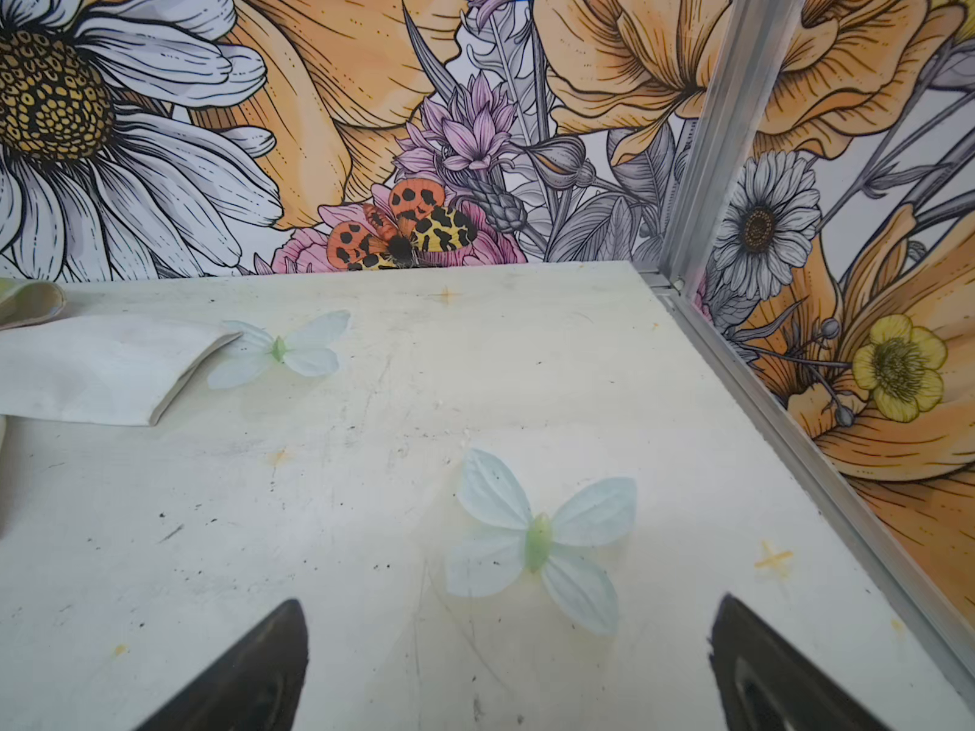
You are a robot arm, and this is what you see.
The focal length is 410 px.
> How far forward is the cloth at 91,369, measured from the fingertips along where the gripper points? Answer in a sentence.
Along the tool axis, the cloth at 91,369 sits beyond the tool tip by 18.9 centimeters.
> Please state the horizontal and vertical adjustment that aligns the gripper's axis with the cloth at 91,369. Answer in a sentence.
It's 27.4 centimeters to the left and 2.4 centimeters down in the gripper's frame.
